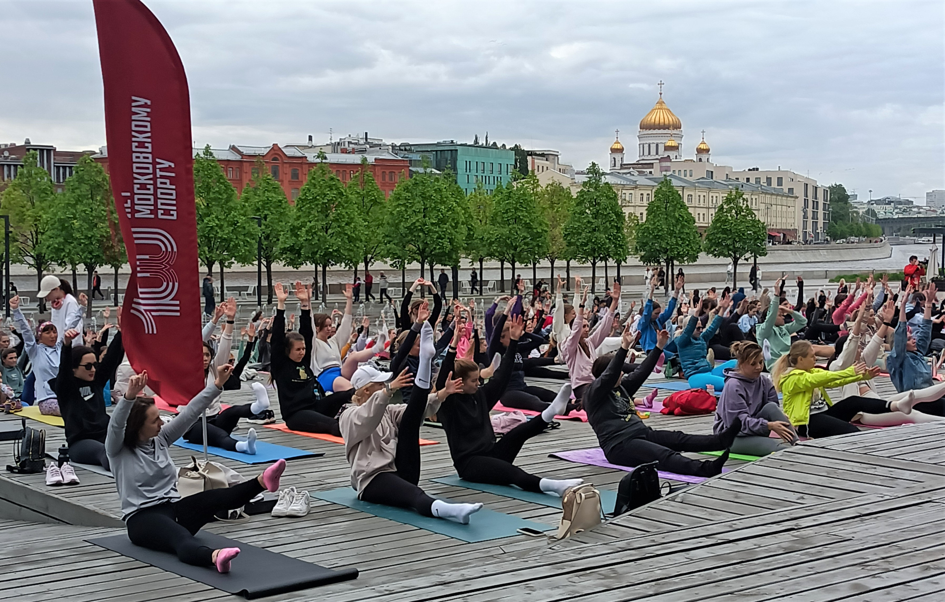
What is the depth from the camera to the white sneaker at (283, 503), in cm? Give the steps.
Edges: (291, 486), (277, 517)
True size across the line of sight: about 27.3 cm
Apparent size = sqrt((291 - 277)^2 + (517 - 486)^2) = 34 px
Focal length: about 1030 px
Depth = focal length * true size / apparent size = 1030 * 27.3 / 34 = 827.0 cm
